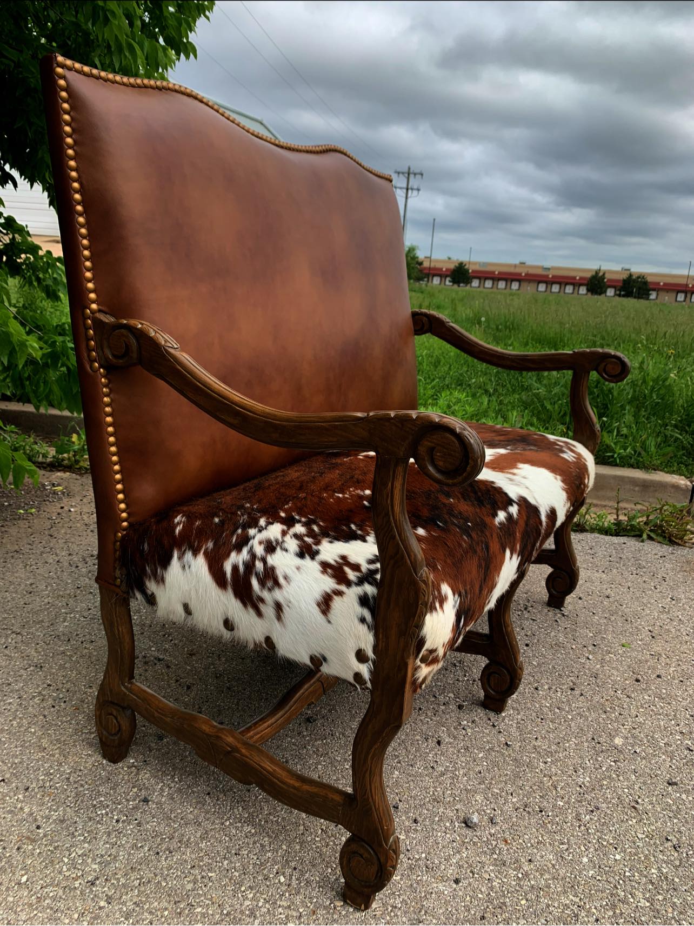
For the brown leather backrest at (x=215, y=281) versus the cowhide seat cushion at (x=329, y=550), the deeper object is the brown leather backrest.
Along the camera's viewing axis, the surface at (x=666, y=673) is two hundred thirteen centimetres out.
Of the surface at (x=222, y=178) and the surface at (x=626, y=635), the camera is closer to the surface at (x=222, y=178).
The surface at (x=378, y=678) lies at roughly one hundred thirty-three centimetres from the camera.
